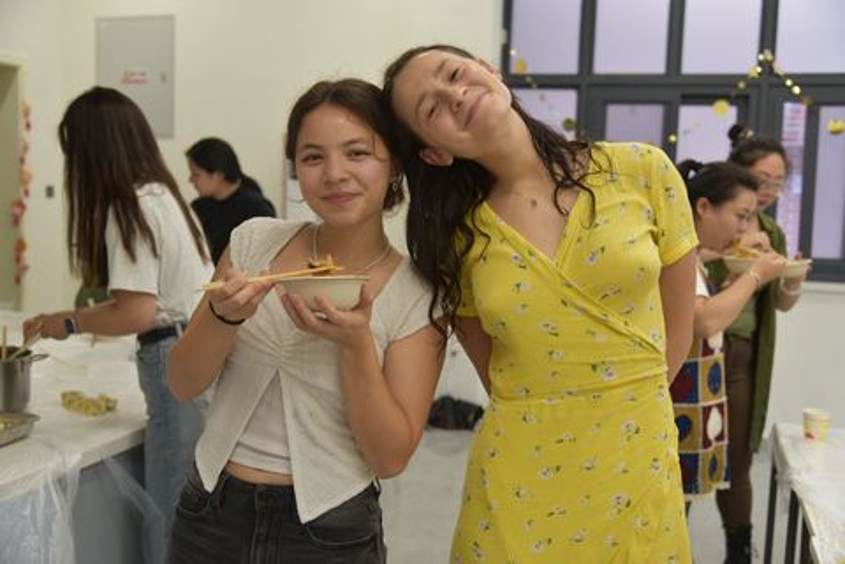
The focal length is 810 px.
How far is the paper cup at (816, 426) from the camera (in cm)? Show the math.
Edge pixels: (816, 408), (816, 440)
True size ≈ 8.0 cm
Apparent size = 440 - 408 = 32 px
Depth = focal length · true size / apparent size = 810 · 8.0 / 32 = 202.5 cm
